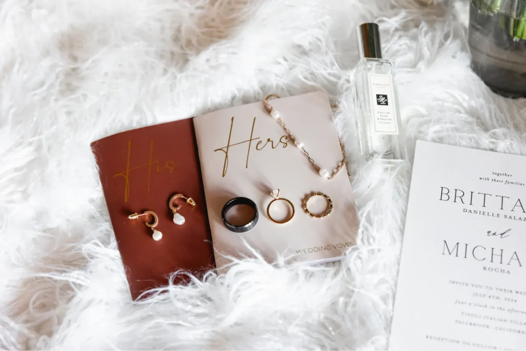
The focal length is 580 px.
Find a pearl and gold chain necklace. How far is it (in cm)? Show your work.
Location: (302, 144)
Edge pixels: (263, 103), (349, 177)
Size in the image = √((349 - 263)² + (177 - 103)²) = 113 px
Real size ≈ 8.3 cm
Depth = focal length × real size / size in the image = 580 × 8.3 / 113 = 42.6 cm
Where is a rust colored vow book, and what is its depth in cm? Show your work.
Location: (151, 188)
Edge pixels: (144, 128), (166, 283)
Size in the image = √((166 - 144)² + (283 - 128)²) = 157 px
Real size ≈ 11.4 cm
Depth = focal length × real size / size in the image = 580 × 11.4 / 157 = 42.1 cm
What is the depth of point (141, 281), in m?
0.409
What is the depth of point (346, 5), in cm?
46.2
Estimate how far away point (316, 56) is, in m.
0.454
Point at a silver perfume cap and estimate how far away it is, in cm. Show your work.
Location: (369, 40)
Edge pixels: (367, 23), (372, 58)
Size in the image = √((372 - 367)² + (58 - 23)²) = 35 px
Real size ≈ 2.6 cm
Depth = focal length × real size / size in the image = 580 × 2.6 / 35 = 43.1 cm
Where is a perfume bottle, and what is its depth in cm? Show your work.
Location: (376, 100)
Edge pixels: (366, 23), (384, 159)
Size in the image = √((384 - 366)² + (159 - 23)²) = 137 px
Real size ≈ 9.9 cm
Depth = focal length × real size / size in the image = 580 × 9.9 / 137 = 41.9 cm
